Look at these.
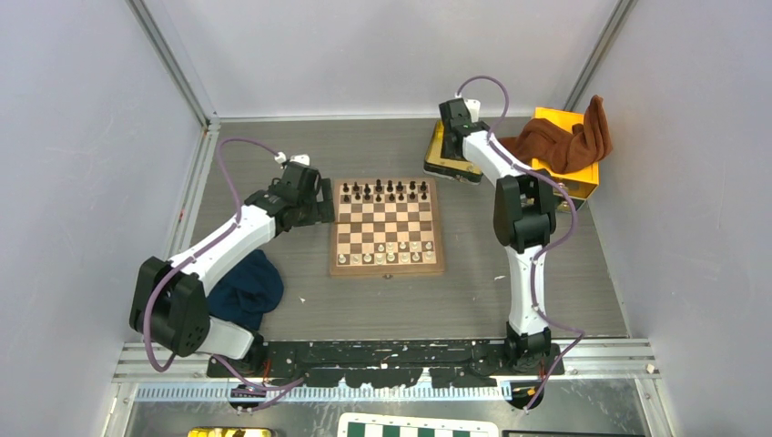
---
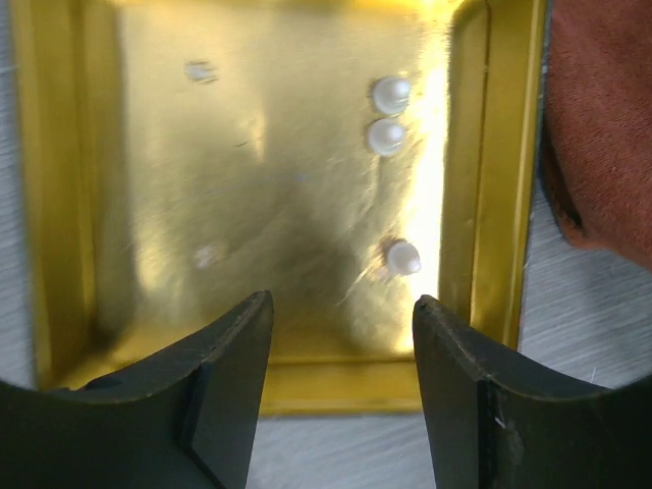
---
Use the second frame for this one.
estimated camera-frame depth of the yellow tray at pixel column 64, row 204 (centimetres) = 17
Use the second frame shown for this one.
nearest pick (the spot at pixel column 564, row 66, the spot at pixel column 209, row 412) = spot at pixel column 209, row 412
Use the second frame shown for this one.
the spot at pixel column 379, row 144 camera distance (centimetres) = 19
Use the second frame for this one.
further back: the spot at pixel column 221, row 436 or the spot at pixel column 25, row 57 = spot at pixel column 25, row 57
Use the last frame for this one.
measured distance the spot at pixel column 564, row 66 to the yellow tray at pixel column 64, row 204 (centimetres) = 20
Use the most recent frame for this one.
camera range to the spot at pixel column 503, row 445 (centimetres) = 6
